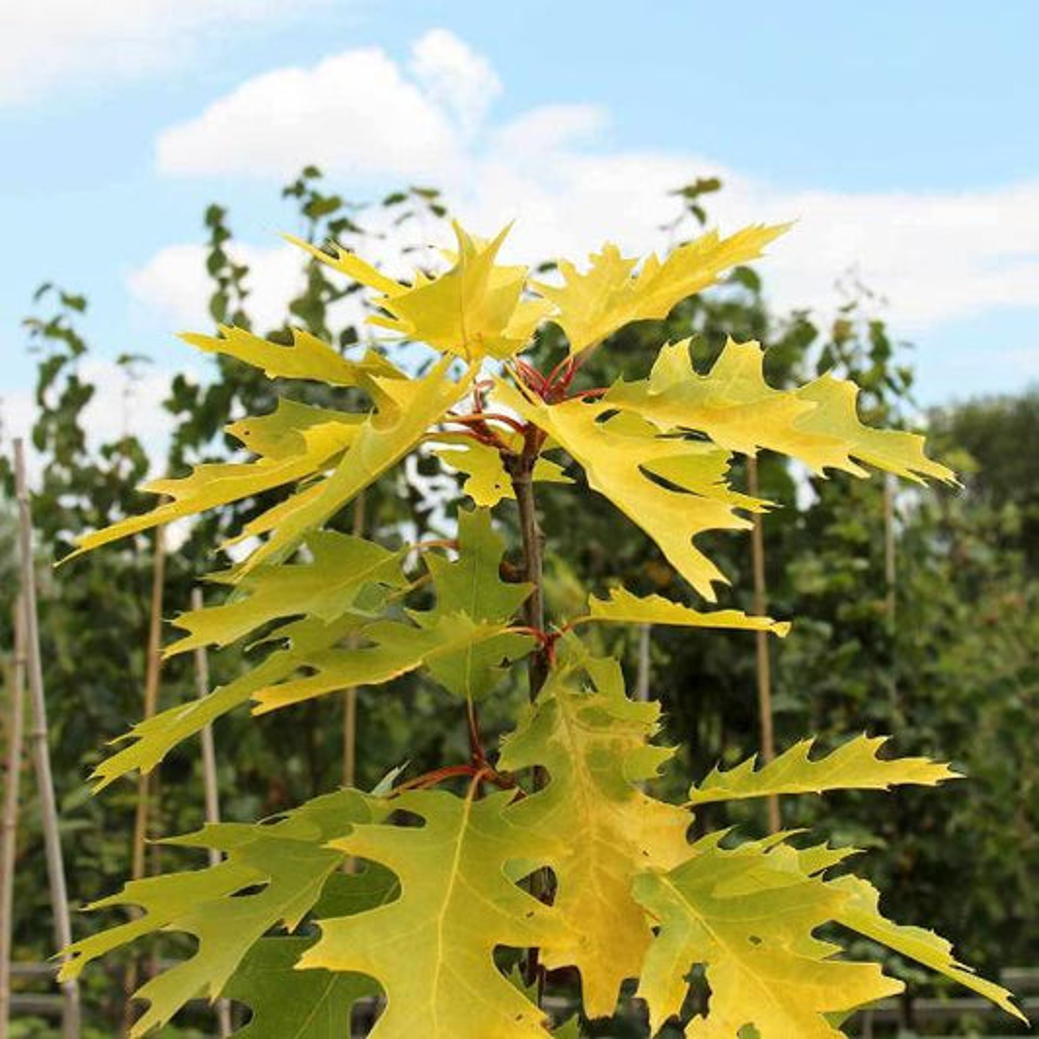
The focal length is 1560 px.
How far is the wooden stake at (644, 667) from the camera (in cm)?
329.3
